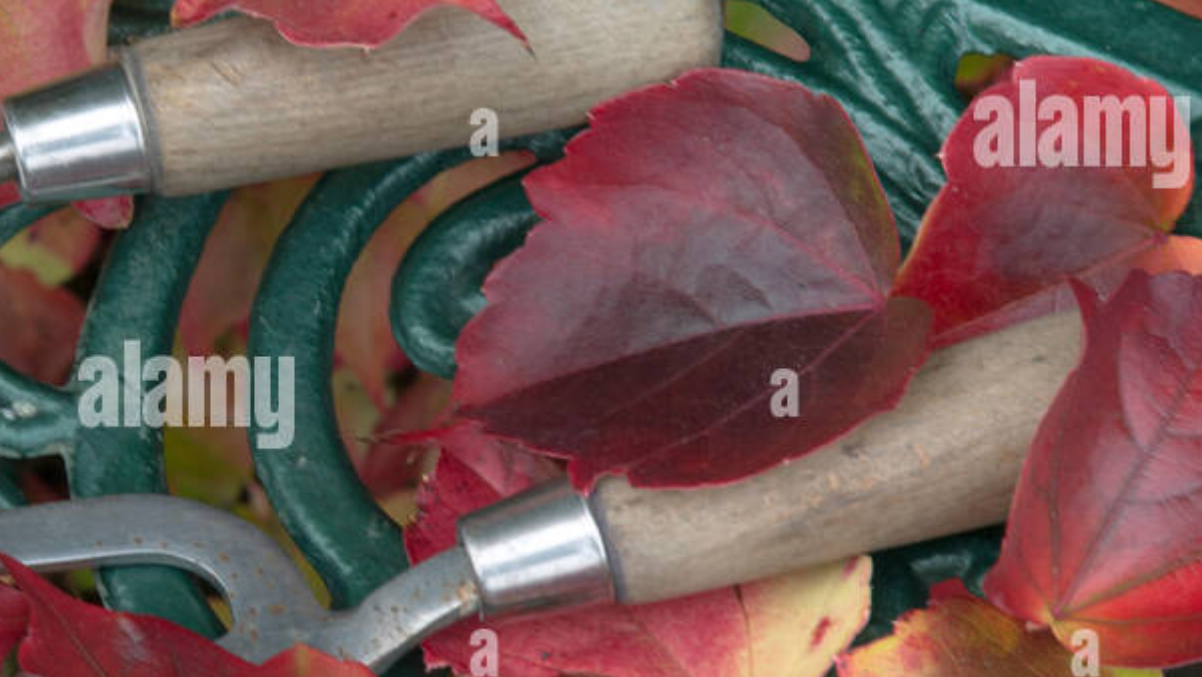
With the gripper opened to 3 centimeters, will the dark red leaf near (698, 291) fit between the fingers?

nope

